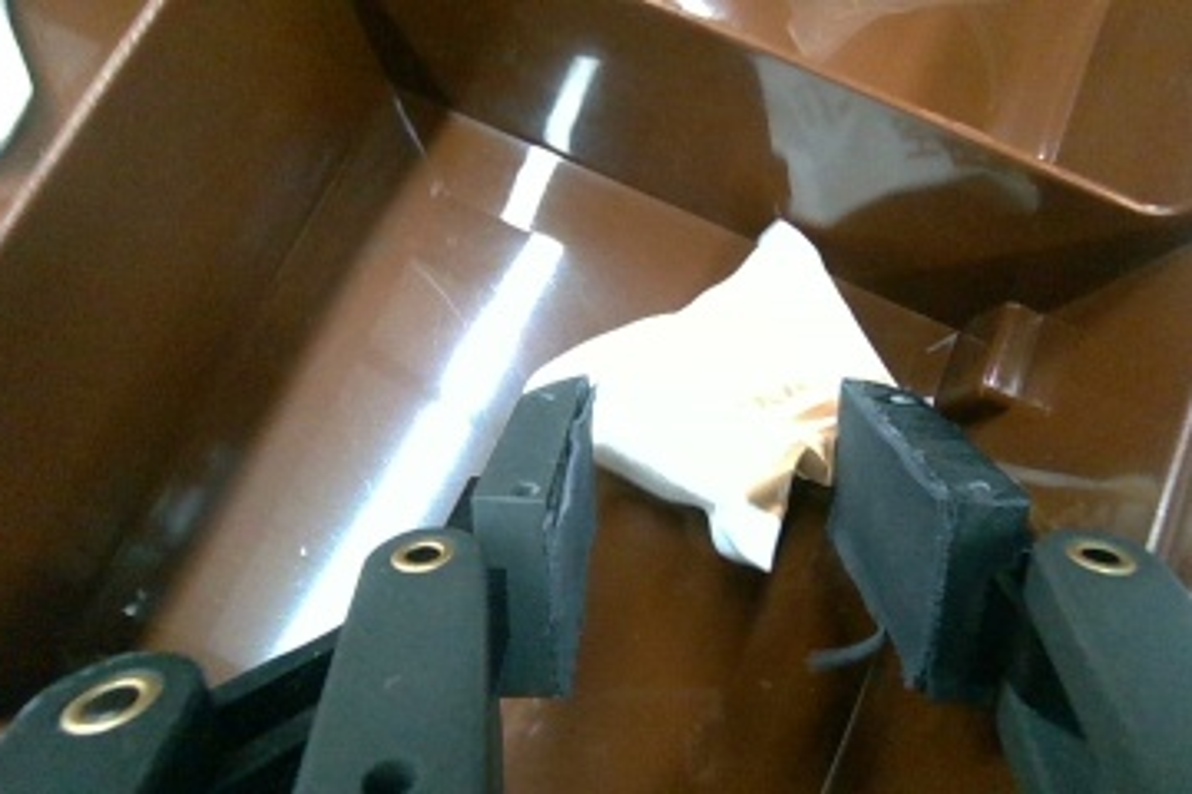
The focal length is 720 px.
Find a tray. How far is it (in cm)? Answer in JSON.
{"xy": [200, 332], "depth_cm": 11.3}
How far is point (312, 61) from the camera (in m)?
0.110
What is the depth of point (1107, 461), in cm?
8.3
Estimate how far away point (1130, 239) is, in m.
0.088
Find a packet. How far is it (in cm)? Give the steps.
Pixel: (730, 411)
Opposite edges: (640, 485), (836, 288)
Apparent size = √((836 - 640)² + (485 - 288)²) = 278 px
Real size ≈ 4.2 cm
Distance = focal length · real size / apparent size = 720 · 4.2 / 278 = 10.9 cm
